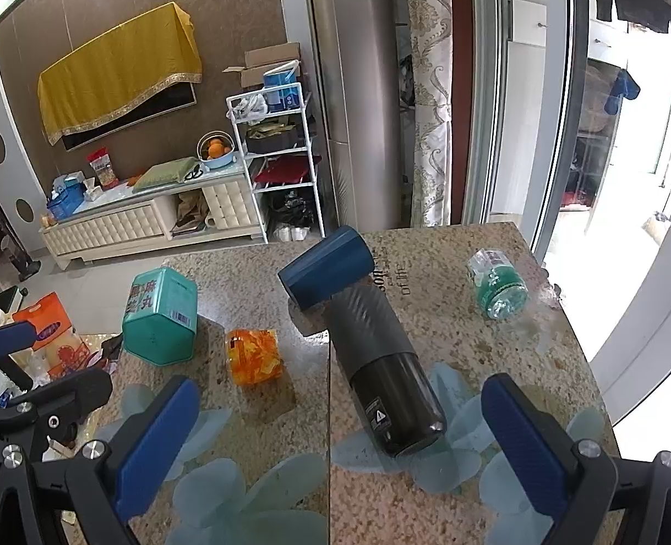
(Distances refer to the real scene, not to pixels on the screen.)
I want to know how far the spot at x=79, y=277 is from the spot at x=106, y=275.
32.8 centimeters.
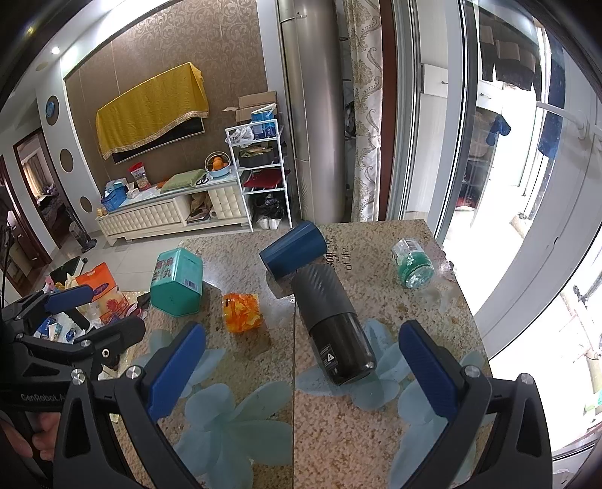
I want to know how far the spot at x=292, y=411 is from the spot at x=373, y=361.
13.2 centimeters.
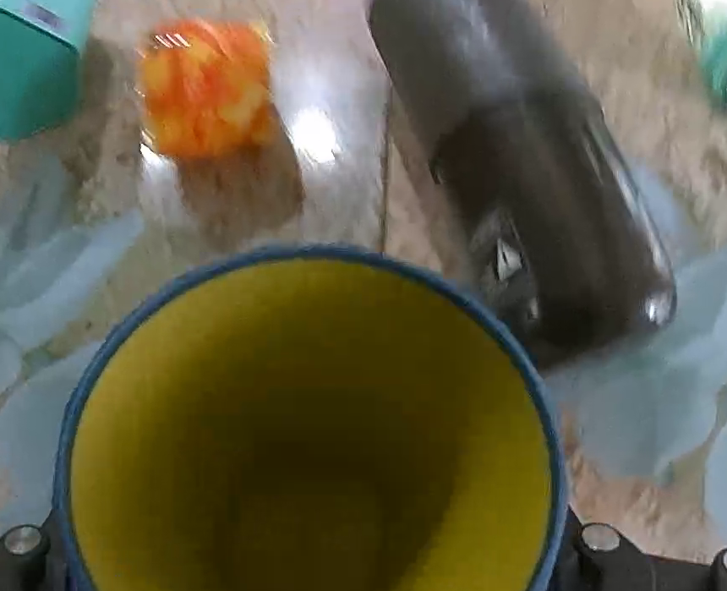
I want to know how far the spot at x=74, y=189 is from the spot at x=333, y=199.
13.4 centimeters.
